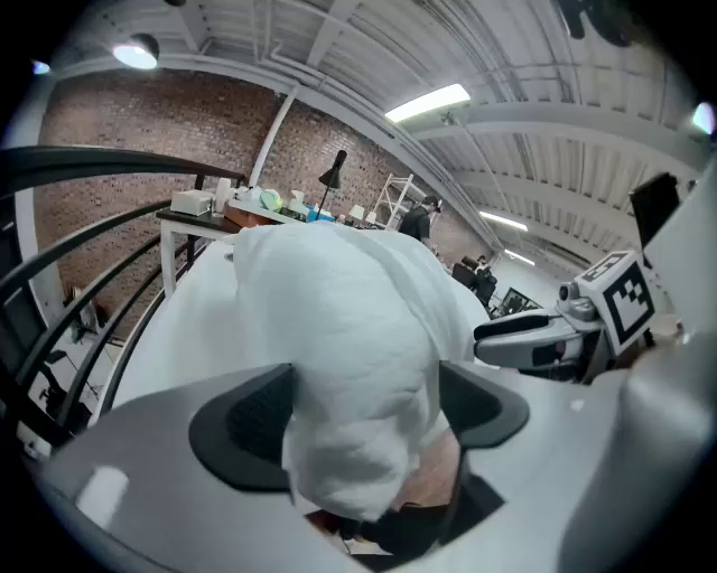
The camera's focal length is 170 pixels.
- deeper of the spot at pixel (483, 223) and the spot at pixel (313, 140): The spot at pixel (483, 223).
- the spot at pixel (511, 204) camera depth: 3.05 m.
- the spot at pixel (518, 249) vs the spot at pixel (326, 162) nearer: The spot at pixel (326, 162).
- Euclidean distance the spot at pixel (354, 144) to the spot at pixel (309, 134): 0.77 m.
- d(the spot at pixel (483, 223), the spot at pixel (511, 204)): 1.28 m.
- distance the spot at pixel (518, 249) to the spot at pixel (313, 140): 6.15 m.
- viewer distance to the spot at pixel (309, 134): 2.07 m.
